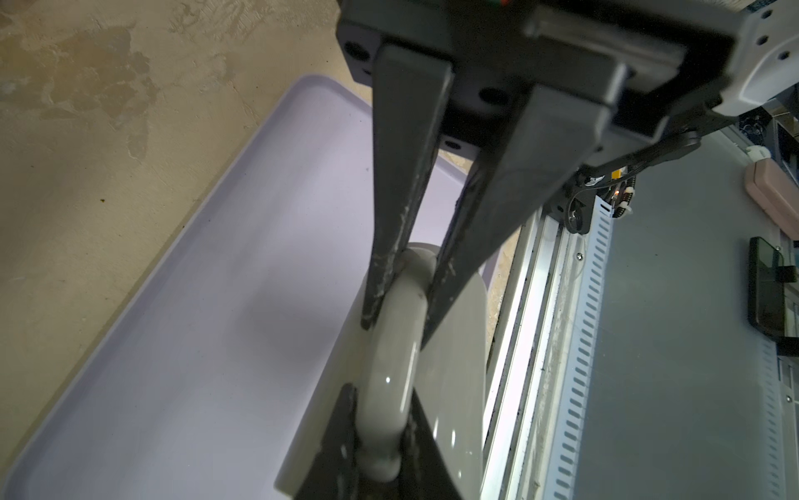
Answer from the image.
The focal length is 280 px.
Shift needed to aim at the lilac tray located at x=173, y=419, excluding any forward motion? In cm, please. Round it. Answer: left by 15cm, then down by 11cm
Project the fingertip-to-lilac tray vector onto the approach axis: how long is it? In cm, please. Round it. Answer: 6cm
